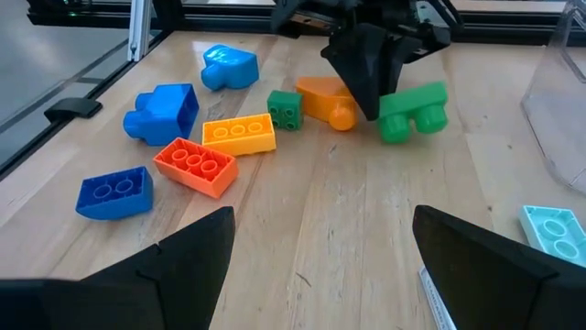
Is the small four-stud brick at (285, 108)'s width under 0.9 in? -> no
what is distance of the orange brick at (327, 99) to the camera
Use inches. Roughly is fine. -> 11
Find the depth of the two-stud brick at (414, 109). Use inches. Roughly is fine. -> 10
